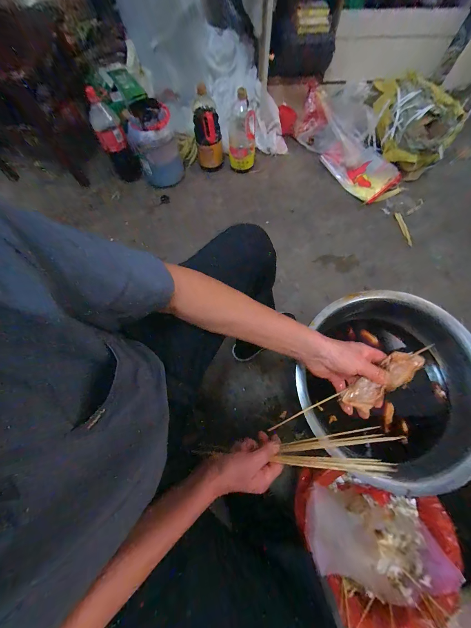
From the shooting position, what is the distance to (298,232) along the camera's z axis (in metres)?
0.98

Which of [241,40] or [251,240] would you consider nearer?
[251,240]

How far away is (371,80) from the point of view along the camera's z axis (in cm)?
99.2

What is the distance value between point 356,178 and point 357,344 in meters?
0.93

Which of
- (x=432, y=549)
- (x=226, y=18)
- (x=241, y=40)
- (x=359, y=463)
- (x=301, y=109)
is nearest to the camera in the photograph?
(x=359, y=463)

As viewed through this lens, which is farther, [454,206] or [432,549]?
[454,206]

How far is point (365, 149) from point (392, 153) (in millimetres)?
106

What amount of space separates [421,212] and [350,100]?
55.1 cm

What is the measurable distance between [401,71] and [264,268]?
1216 mm

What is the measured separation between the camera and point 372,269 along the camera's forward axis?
37.28 inches

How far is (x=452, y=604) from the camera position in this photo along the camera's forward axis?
396 mm

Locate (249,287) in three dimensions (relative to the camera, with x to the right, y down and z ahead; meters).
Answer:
(0.026, -0.050, 0.456)

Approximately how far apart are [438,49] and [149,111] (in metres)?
1.10

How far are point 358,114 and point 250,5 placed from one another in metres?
0.53

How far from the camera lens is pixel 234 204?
1129 millimetres

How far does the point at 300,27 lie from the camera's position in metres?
0.86

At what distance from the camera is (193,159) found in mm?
1085

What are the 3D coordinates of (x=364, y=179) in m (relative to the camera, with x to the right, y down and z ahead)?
(0.530, -0.553, 0.997)

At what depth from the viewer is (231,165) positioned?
3.479ft

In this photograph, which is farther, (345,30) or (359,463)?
(345,30)

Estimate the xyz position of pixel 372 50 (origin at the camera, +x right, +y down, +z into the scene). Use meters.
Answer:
(0.530, -1.019, 0.939)

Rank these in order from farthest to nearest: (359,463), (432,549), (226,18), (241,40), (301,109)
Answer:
(301,109), (241,40), (226,18), (432,549), (359,463)

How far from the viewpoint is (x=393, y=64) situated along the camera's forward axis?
0.96m
